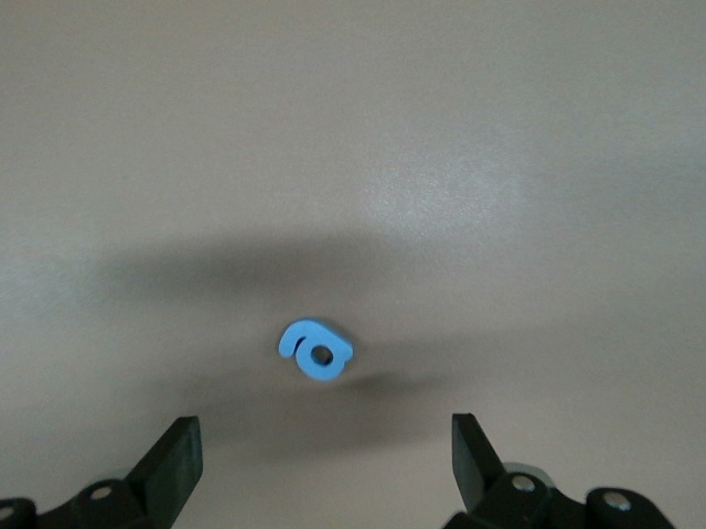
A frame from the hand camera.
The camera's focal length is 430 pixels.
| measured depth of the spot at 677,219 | 8.1 inches |
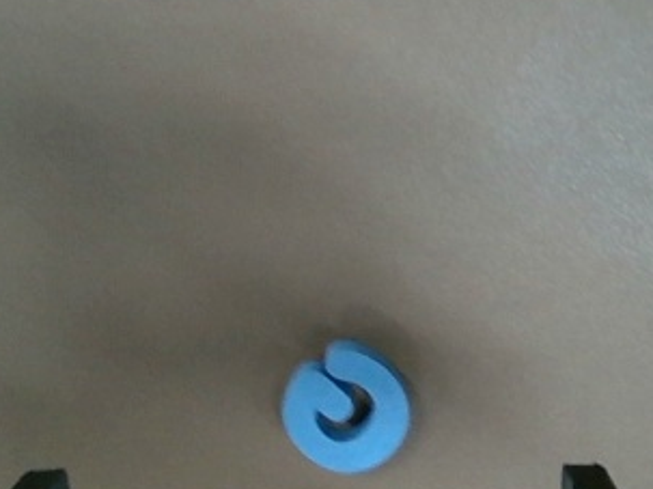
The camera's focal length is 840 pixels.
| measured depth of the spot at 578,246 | 8.4 inches |
